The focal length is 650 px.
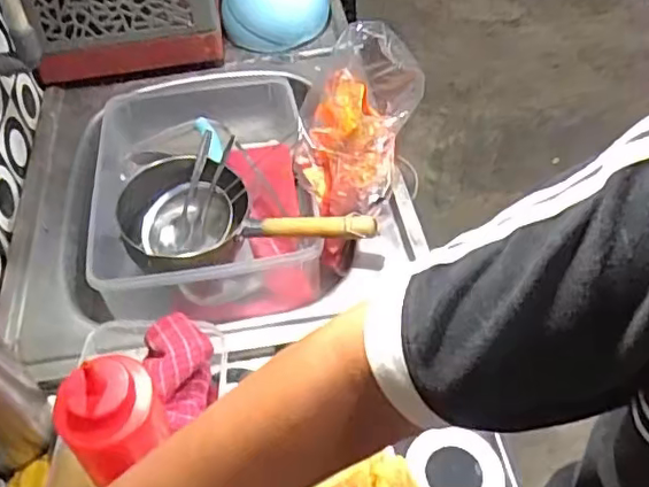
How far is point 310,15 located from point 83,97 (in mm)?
375

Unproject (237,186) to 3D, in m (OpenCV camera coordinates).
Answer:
(-0.110, -0.071, 0.805)

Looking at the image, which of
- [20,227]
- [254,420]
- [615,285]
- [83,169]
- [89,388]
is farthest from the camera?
[83,169]

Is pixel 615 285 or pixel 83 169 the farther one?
pixel 83 169

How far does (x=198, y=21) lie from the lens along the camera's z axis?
0.91m

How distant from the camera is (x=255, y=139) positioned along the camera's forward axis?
39.44 inches

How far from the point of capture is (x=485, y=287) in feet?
0.93

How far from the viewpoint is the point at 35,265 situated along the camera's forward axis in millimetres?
764

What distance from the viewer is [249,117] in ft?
3.21

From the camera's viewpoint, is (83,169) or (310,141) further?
(83,169)

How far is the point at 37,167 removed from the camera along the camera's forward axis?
880 mm

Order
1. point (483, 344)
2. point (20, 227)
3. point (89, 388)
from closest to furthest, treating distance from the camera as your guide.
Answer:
1. point (483, 344)
2. point (89, 388)
3. point (20, 227)

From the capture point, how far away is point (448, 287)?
0.29 m

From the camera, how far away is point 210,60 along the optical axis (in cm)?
96.3

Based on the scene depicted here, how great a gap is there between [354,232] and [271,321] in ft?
0.43

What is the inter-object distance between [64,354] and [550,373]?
1.834 ft

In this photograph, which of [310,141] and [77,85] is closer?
[310,141]

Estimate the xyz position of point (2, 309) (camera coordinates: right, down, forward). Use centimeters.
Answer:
(-36.5, 7.5, 72.4)

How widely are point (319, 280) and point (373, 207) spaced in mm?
121

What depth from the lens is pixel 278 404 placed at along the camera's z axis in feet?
1.09

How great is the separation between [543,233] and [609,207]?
28mm

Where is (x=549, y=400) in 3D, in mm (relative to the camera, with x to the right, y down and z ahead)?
(97, 67, 293)

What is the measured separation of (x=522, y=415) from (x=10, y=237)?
677 millimetres
